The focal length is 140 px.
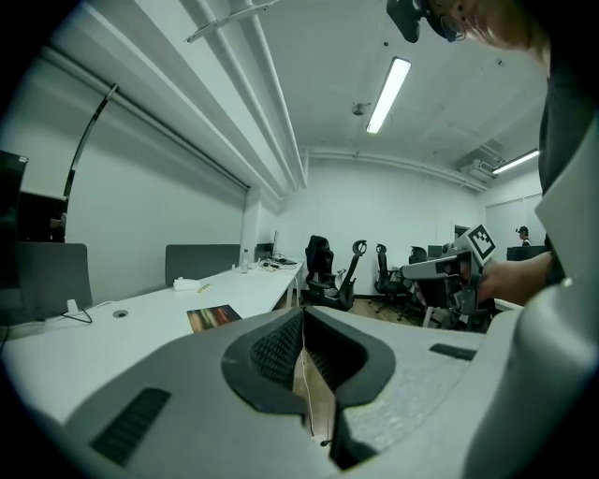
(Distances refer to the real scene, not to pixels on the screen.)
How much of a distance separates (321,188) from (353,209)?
783 millimetres

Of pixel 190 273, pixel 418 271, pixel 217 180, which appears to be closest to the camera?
pixel 418 271

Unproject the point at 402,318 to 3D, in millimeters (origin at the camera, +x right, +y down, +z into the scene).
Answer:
(1634, 1302, 1813)

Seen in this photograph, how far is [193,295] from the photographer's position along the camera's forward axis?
0.63 meters

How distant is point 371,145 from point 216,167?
3035 millimetres

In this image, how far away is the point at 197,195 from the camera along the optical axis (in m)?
1.06

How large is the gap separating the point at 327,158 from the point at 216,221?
2646 millimetres

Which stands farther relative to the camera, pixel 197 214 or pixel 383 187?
pixel 383 187

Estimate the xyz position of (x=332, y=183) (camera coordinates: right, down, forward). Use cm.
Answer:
(65.5, -114.1, 282.7)

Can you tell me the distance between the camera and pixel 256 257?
1893 millimetres

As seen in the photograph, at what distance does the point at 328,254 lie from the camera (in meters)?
2.08

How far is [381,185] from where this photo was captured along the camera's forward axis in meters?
2.70

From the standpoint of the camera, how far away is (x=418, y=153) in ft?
8.09

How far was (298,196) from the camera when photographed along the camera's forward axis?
2888 millimetres

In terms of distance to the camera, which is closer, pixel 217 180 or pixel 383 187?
pixel 217 180

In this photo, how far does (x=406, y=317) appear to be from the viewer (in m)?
1.83

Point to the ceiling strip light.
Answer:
(387, 93)

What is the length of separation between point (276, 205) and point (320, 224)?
95.3 centimetres
